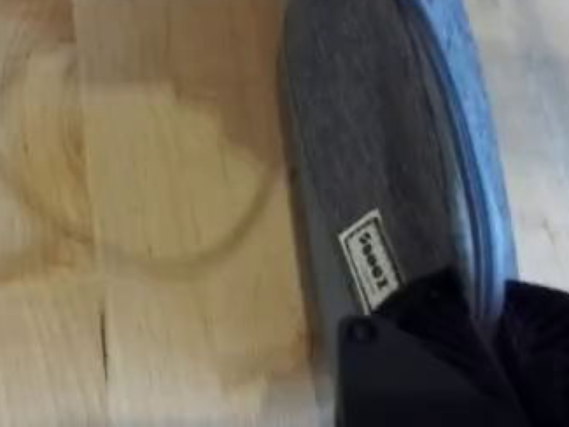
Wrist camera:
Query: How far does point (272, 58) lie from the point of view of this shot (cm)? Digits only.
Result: 33.2
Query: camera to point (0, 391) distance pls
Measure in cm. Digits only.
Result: 25.5
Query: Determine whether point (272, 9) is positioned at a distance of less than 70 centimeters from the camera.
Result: yes
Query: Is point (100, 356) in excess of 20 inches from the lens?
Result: no
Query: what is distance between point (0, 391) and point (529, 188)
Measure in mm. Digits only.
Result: 256
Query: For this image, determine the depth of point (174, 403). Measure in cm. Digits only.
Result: 25.7
